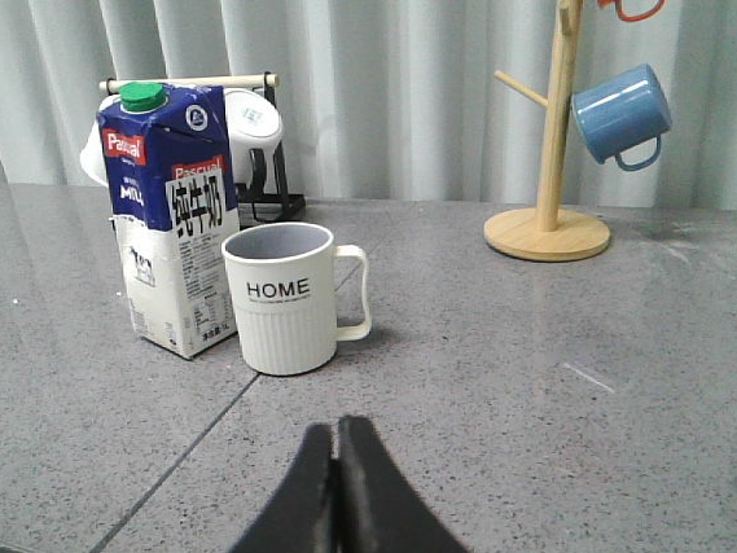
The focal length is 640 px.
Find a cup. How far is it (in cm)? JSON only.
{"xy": [279, 264], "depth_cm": 43.7}
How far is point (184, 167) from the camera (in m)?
0.46
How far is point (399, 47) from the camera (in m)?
0.81
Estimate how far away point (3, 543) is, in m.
0.35
